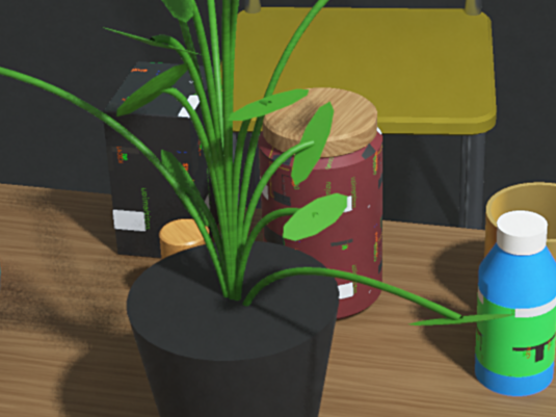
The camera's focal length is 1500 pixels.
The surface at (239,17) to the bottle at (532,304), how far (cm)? 173.3 cm
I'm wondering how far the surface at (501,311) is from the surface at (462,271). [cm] 15.5 cm
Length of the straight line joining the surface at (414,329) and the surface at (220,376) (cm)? 23.3 cm
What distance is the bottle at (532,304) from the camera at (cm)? 91.2 cm
